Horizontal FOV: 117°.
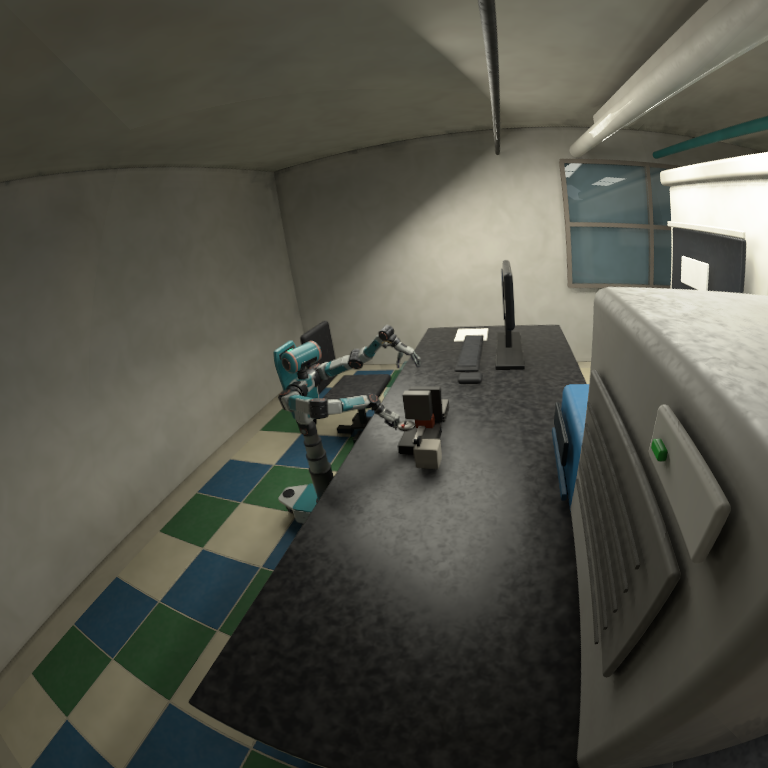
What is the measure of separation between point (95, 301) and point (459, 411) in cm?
305.1

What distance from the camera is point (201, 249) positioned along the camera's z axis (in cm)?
368.3

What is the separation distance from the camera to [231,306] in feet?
13.91

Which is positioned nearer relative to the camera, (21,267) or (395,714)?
(395,714)

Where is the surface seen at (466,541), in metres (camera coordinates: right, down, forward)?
(0.324, 0.619, 1.367)

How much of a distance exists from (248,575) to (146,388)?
1986 mm

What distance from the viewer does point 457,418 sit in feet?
7.39

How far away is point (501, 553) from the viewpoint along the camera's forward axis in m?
1.28

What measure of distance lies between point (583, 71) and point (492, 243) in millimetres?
2707

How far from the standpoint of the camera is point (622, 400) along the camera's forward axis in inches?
30.40

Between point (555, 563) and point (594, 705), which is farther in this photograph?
point (555, 563)

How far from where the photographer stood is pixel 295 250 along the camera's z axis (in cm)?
532.0

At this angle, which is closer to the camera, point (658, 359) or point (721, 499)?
point (721, 499)

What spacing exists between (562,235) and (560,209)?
339 mm

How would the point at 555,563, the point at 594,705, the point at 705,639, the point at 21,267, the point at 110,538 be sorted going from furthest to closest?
the point at 110,538
the point at 21,267
the point at 555,563
the point at 594,705
the point at 705,639

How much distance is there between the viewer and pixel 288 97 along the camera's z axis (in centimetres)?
219.4

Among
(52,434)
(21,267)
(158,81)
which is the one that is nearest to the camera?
(158,81)

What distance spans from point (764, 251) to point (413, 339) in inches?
176.70

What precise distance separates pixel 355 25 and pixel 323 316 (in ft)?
14.75

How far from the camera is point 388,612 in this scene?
1.12 m

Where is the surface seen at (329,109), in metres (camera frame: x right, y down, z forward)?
(-0.476, -2.397, 2.653)

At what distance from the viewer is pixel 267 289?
4935mm

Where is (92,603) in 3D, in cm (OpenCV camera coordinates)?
(-228.3, 171.9, 195.7)
